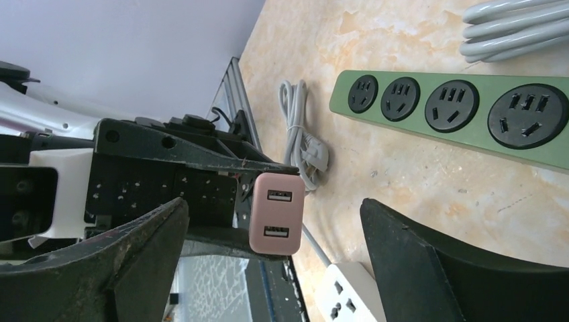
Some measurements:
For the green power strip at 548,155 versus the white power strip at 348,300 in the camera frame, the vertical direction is up.
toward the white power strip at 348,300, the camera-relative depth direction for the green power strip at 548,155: farther
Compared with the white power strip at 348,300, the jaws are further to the left in the image.
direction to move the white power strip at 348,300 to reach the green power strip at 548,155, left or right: right
